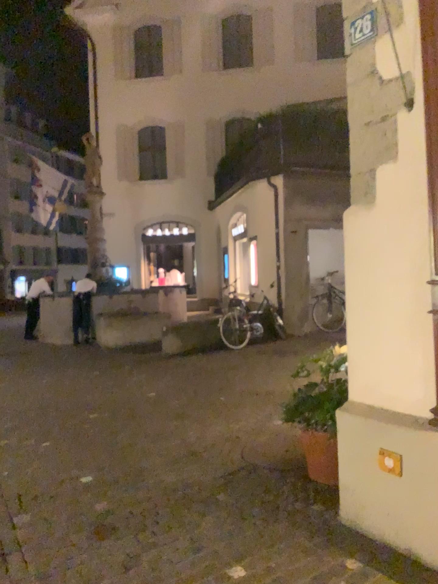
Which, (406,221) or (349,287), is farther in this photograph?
(349,287)

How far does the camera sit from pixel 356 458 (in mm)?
2801

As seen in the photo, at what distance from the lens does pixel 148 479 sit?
3730mm

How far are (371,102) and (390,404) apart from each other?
172 cm

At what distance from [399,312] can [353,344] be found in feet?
1.35

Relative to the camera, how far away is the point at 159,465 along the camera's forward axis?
3.97 m

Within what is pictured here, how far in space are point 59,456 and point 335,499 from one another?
2.45m

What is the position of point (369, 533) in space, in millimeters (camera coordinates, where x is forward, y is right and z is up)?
(2756, 852, -1395)

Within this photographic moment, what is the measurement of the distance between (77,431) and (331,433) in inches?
108

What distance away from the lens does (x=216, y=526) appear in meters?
3.01

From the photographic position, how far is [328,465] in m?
3.30

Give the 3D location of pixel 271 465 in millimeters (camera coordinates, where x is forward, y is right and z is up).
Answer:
(3805, 415, -1395)

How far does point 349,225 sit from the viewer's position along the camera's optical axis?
9.80 feet

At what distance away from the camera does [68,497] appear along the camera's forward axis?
11.6 ft

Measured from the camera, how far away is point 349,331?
3.05 meters

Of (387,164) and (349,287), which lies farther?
(349,287)

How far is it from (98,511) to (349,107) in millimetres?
3083

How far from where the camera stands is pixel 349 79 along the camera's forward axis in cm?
299

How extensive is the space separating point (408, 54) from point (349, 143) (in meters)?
0.59

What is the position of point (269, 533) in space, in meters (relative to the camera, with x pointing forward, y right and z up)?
(2.89, 0.30, -1.46)
